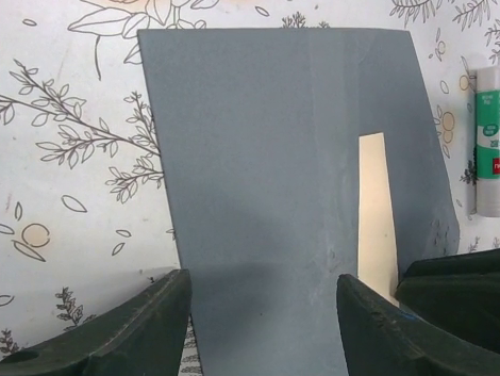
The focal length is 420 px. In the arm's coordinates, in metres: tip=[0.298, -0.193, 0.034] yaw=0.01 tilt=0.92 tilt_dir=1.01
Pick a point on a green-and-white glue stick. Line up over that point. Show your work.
Green-and-white glue stick: at (497, 81)
Spot straight below the gripper: (235, 272)
Error right in the picture ≈ 0.148 m
Error up in the picture ≈ 0.088 m
Picture right, in the arm's axes = (cos(yaw), sin(yaw)) = (cos(0.01), sin(0.01)) = (1.000, 0.010)
Picture up, in the arm's axes = (-sin(yaw), cos(yaw)) = (-0.010, 1.000)
Move = error right × picture right + error up × picture up = 0.148 × (1.000, 0.010) + 0.088 × (-0.010, 1.000) = (0.147, 0.089) m
Goal = tip + move = (0.298, -0.193) + (0.147, 0.089) = (0.445, -0.104) m
Distance to move = √(0.147² + 0.089²) = 0.172 m
Lined up to begin with (within 0.02 m)? 0.172 ≥ 0.02, so no
